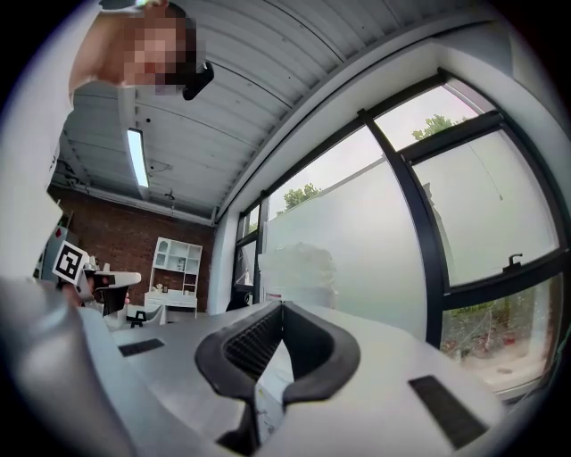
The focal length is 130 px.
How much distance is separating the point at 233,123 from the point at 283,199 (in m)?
1.14

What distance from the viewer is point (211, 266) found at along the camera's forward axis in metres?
2.85

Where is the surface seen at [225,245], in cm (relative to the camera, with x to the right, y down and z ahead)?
(-114.3, 26.7, 241.5)

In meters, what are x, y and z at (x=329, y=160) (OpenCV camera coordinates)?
(0.440, -0.710, 1.229)

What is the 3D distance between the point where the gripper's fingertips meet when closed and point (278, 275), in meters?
0.31

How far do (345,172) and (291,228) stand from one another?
30.53 inches

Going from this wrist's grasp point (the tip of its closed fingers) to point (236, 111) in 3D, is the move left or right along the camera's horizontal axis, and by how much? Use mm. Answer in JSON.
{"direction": "left", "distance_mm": 539}

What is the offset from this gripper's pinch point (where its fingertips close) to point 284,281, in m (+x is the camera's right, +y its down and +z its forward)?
(0.002, 0.100, 0.286)

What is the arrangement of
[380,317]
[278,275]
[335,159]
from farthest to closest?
[335,159]
[380,317]
[278,275]

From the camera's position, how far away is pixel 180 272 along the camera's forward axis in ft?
8.17

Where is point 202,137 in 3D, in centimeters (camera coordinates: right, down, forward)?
(-110.2, -123.8, 139.6)

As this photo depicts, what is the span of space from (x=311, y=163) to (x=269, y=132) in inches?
26.70

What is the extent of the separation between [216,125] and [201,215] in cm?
241.1

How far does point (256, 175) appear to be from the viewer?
5.843 feet

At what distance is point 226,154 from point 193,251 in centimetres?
222.4

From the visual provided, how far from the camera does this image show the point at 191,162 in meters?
1.77

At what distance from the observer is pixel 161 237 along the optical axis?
2.28 metres

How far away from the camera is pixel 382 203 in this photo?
77.1 centimetres

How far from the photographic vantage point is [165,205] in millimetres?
2568

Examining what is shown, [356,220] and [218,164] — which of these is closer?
[356,220]

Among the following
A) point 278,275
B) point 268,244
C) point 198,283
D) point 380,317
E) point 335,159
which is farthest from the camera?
point 198,283

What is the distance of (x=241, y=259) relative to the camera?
2422 mm

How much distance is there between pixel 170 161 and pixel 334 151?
2417mm

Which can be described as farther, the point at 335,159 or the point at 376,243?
the point at 335,159

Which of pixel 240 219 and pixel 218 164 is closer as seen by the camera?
pixel 218 164

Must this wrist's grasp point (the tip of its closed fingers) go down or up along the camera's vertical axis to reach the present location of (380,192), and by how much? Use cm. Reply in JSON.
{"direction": "up", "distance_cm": 31.6}

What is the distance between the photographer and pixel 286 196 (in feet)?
5.54
